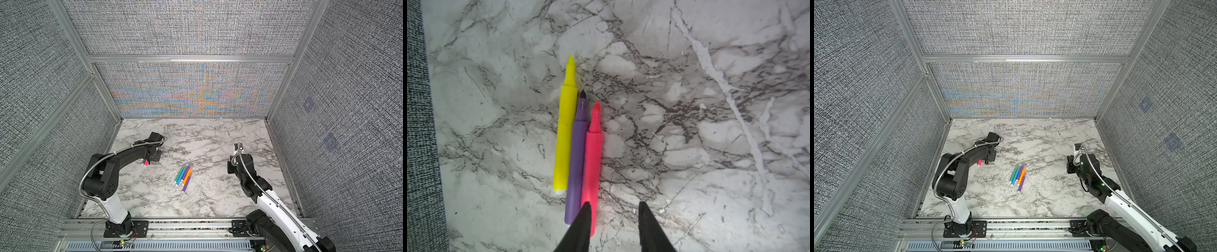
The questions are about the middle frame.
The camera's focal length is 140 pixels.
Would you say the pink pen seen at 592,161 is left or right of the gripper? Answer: left
